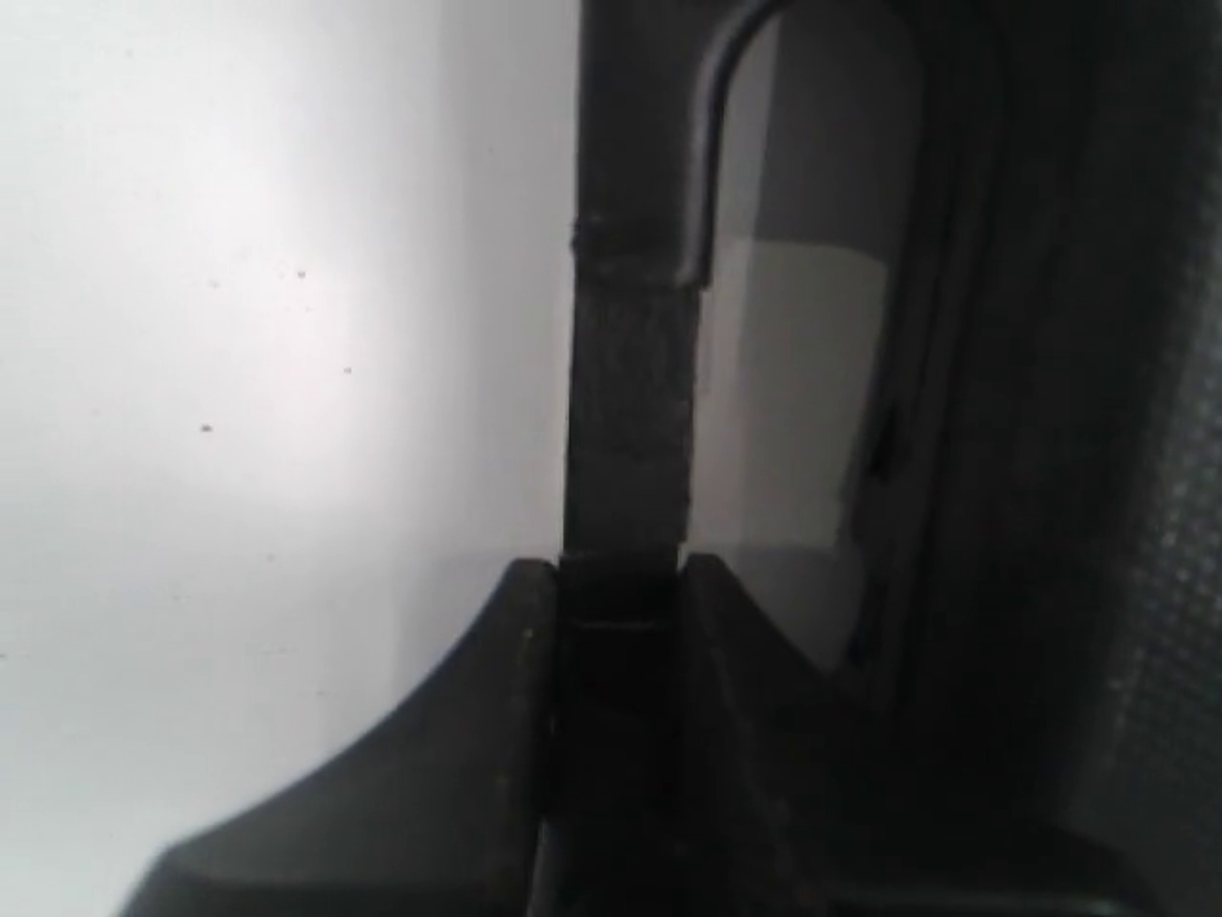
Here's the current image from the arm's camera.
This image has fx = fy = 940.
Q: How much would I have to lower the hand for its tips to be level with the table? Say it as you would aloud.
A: Three centimetres.
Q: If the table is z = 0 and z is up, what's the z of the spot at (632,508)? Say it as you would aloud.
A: Three centimetres.
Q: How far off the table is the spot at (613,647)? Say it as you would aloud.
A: Three centimetres.
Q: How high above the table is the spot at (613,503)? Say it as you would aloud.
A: Three centimetres.
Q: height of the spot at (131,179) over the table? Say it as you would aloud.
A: Zero centimetres.
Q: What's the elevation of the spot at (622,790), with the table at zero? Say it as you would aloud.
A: Four centimetres.
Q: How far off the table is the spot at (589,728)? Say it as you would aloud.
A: Four centimetres.
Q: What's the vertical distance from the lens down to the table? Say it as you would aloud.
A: Thirteen centimetres.
